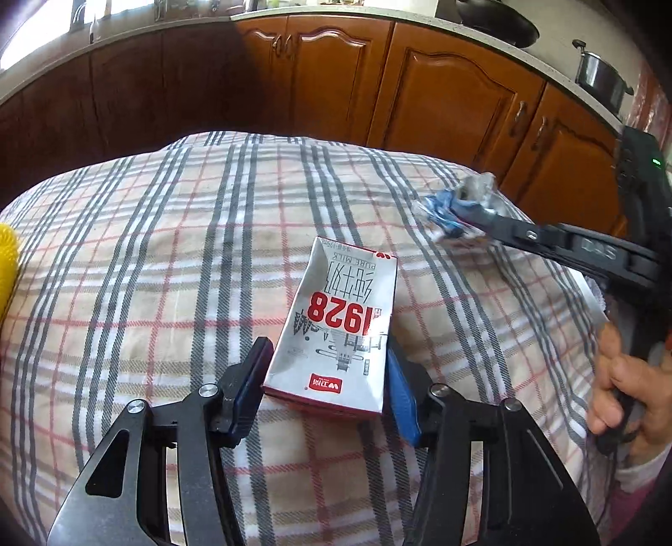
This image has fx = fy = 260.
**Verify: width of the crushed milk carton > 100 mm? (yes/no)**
no

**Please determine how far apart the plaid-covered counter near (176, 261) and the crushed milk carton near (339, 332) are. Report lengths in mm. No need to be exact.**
117

